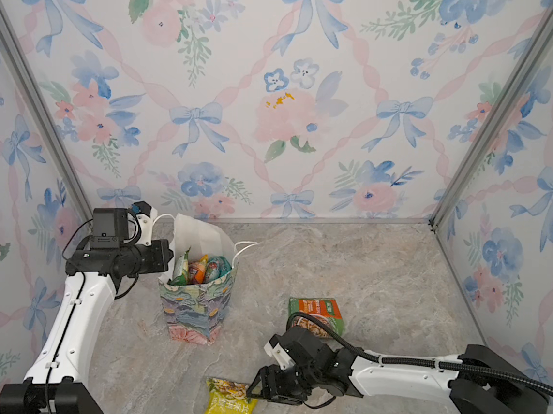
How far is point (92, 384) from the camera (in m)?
0.880
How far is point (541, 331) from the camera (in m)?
0.830
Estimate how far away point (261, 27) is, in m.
0.829
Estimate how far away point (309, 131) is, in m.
1.022
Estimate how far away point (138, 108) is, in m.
0.964
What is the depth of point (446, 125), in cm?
100.8
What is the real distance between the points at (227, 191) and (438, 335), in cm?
74.5
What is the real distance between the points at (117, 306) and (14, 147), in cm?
47.3
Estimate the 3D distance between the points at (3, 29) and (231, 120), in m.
0.542
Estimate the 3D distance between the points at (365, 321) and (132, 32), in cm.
92.1
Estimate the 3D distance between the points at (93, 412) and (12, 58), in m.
0.824
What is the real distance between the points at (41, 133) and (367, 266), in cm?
100.6
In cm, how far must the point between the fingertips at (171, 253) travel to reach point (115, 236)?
21.8
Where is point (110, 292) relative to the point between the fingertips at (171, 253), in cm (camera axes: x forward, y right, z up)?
-27.5, -4.0, -6.5
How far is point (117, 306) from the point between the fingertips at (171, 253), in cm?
30.9
